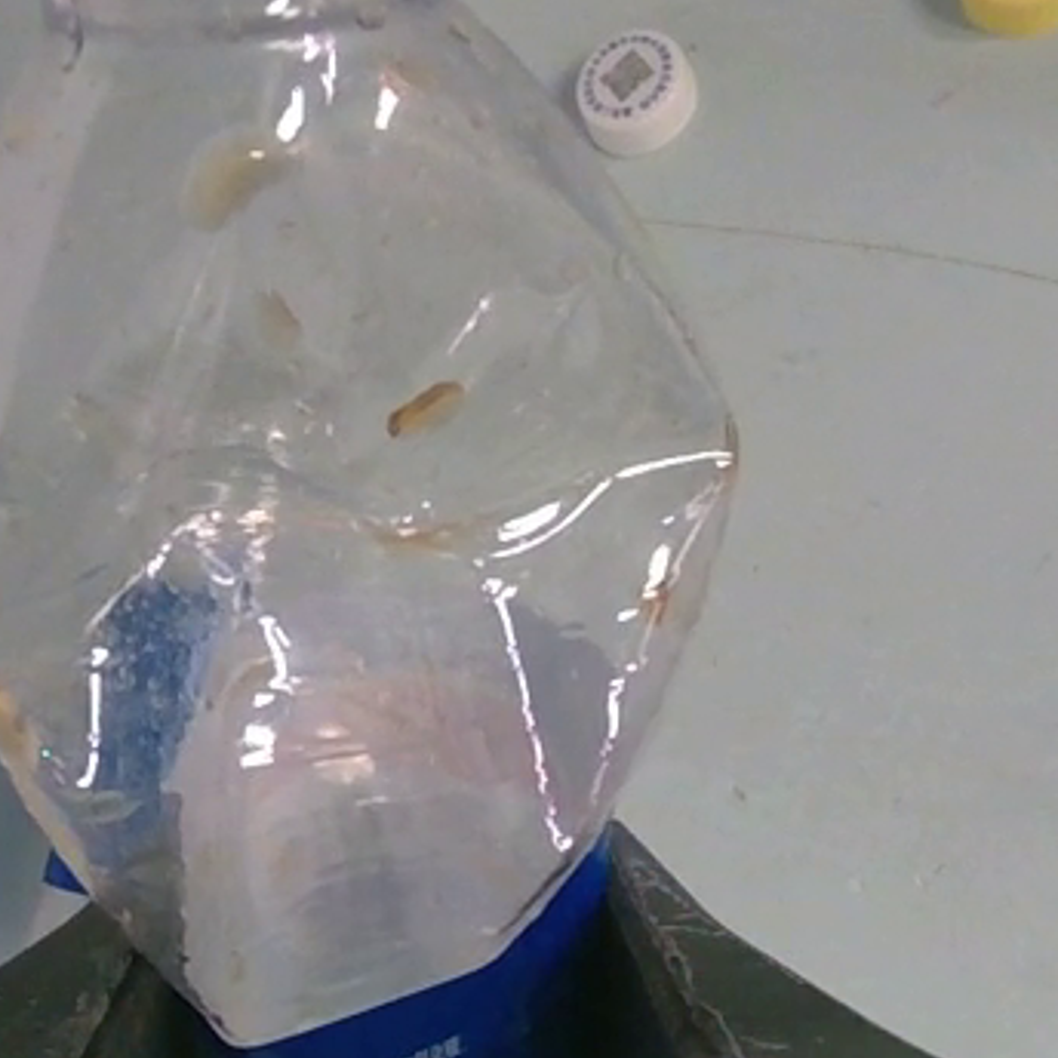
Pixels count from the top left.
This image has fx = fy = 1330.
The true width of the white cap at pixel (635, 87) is 3.0 centimeters.
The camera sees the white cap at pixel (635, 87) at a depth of 34.1 centimeters.
